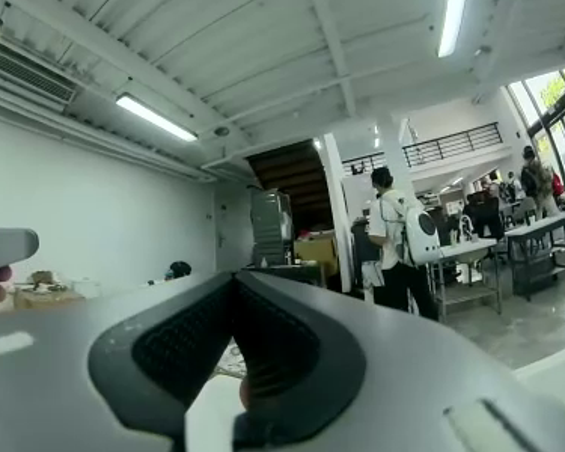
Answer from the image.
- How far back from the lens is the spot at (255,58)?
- 172.9 centimeters
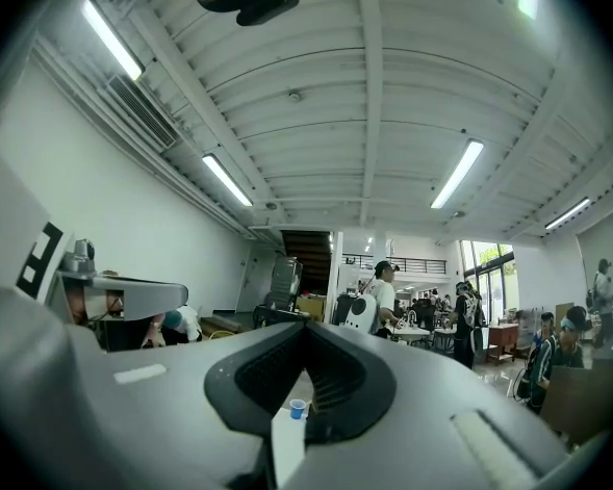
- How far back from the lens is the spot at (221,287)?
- 349.2 centimeters
